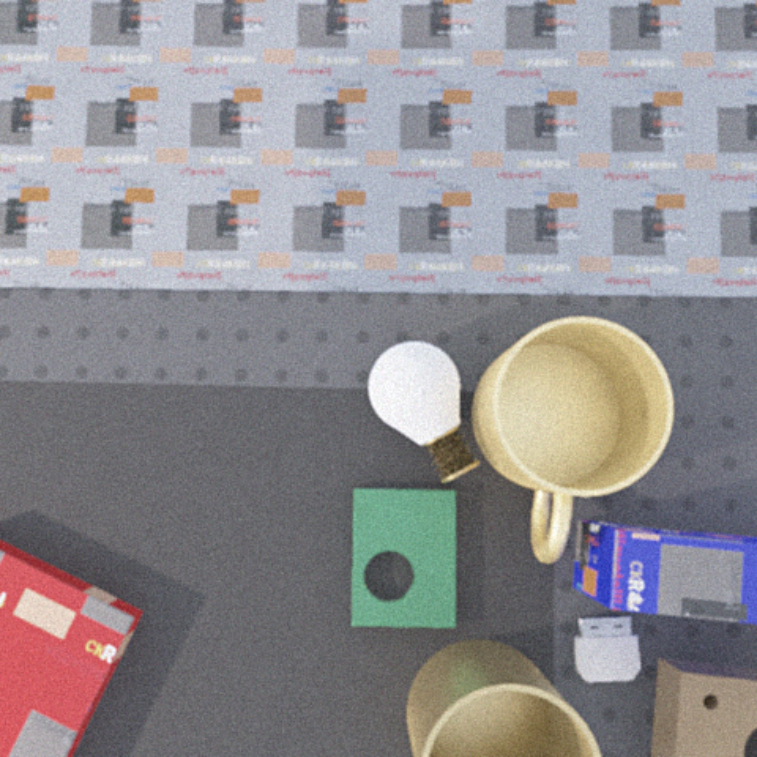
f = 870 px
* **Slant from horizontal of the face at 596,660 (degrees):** 0 degrees
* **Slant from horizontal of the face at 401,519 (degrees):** 0 degrees
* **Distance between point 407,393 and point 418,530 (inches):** 3.6in
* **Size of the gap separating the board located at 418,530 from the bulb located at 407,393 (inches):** 0.4in
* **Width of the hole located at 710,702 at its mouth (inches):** 0.3in
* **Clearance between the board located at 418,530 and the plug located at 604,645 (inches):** 2.9in
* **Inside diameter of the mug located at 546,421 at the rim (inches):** 3.5in
